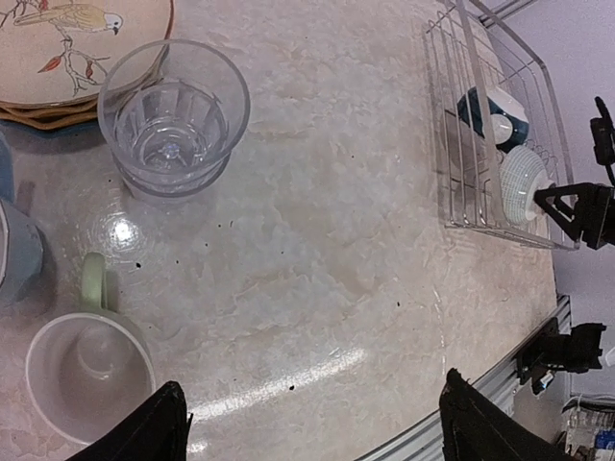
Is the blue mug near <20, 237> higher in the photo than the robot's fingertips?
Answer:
yes
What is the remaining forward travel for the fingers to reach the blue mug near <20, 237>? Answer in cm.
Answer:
7.3
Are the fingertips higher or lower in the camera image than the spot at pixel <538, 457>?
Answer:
higher
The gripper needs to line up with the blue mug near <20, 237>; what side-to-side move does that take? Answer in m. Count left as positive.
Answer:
0.172
